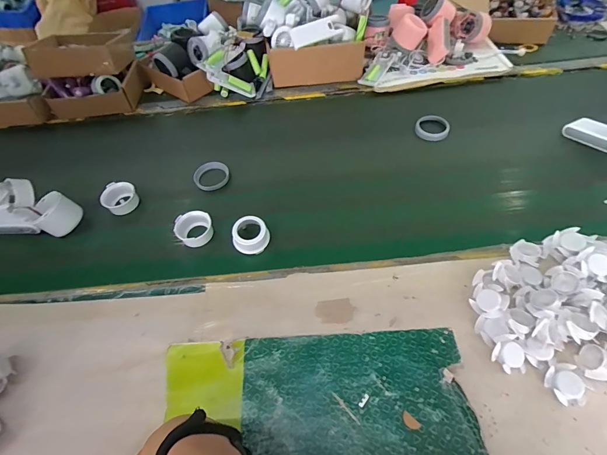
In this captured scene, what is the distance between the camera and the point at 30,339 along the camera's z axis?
0.434 meters

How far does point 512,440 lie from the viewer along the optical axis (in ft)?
1.128

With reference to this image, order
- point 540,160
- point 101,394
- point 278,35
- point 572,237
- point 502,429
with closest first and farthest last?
point 502,429
point 101,394
point 572,237
point 540,160
point 278,35

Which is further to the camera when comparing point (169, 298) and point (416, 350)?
point (169, 298)

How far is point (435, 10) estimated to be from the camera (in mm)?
737

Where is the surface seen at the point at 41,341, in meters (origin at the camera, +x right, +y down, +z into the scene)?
(-0.332, 0.145, 0.432)

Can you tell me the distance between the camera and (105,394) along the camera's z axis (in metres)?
0.389

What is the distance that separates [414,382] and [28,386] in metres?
0.450

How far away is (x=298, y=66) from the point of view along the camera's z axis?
27.90 inches

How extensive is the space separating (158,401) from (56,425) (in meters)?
0.110

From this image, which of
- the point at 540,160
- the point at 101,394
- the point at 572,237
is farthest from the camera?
the point at 540,160

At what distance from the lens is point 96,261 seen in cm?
56.6

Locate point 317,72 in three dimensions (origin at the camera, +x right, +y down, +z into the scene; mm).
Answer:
(30, -326, 717)

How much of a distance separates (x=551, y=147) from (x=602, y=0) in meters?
0.556

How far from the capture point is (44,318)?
451 mm

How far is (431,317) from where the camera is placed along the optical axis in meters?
0.418

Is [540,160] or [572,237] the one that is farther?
[540,160]

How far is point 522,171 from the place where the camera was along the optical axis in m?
0.565

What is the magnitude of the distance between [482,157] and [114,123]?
0.753 meters

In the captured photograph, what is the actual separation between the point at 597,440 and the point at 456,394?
13.7cm

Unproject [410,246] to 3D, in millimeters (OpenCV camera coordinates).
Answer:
(163, 29, 521)

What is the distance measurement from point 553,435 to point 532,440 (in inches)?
0.88

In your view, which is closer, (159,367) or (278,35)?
(159,367)
